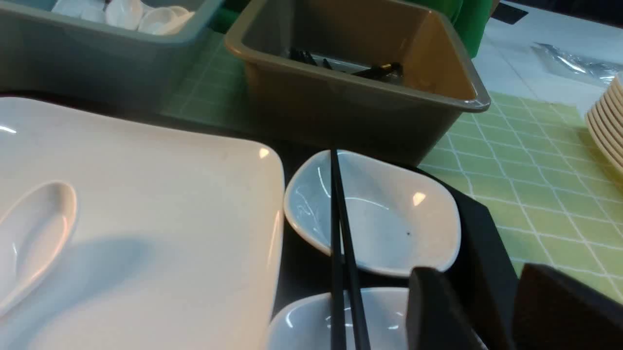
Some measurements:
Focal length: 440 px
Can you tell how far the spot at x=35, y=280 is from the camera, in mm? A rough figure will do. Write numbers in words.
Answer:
two hundred forty-two millimetres
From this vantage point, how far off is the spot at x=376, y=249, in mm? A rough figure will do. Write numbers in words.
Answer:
three hundred nineteen millimetres
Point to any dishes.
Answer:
x=384, y=219
